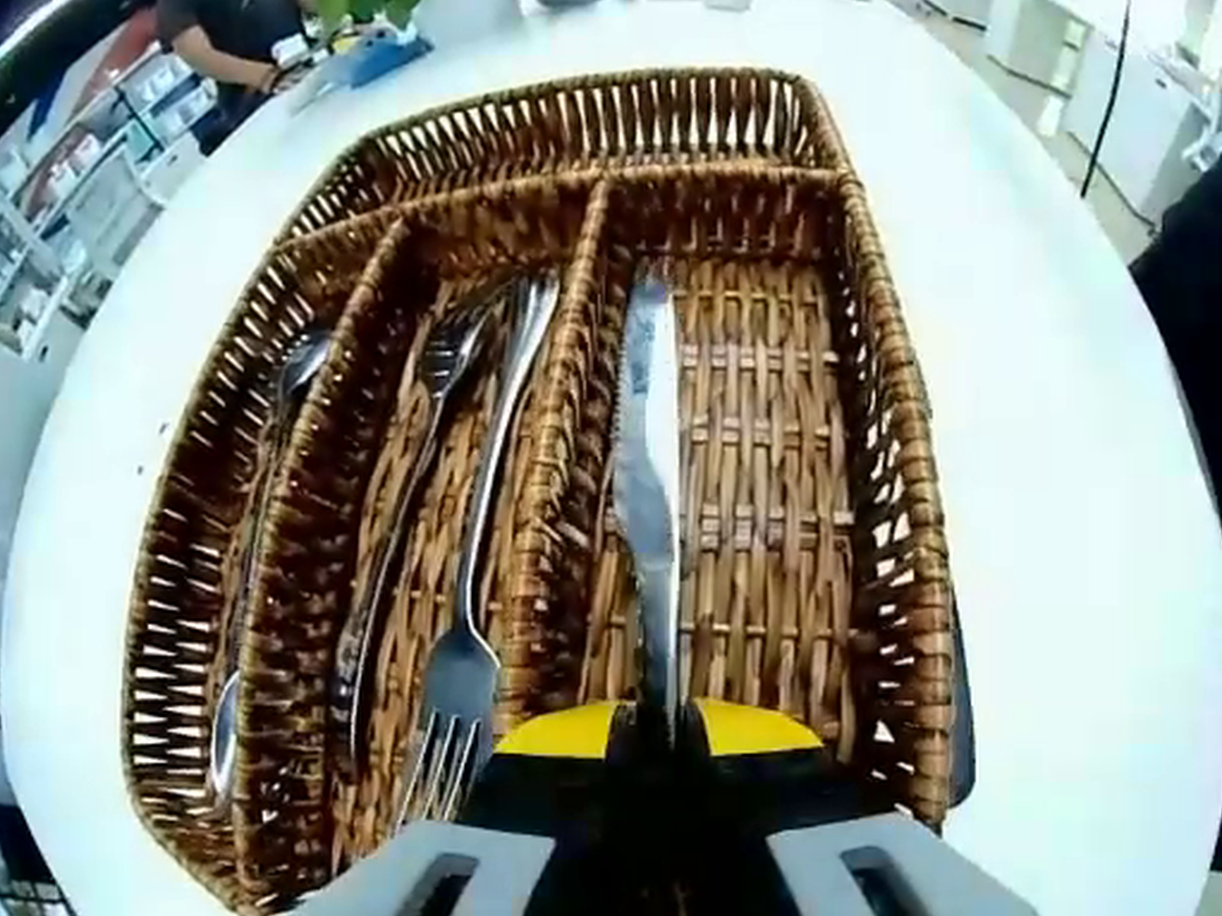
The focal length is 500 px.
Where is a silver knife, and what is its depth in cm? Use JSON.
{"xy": [654, 589], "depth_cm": 12.4}
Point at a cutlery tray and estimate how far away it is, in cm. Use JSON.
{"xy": [814, 601], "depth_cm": 13.1}
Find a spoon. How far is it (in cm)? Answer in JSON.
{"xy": [309, 355], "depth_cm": 18.2}
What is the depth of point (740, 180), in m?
0.142
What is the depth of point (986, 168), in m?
0.201
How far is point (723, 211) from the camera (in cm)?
15.6
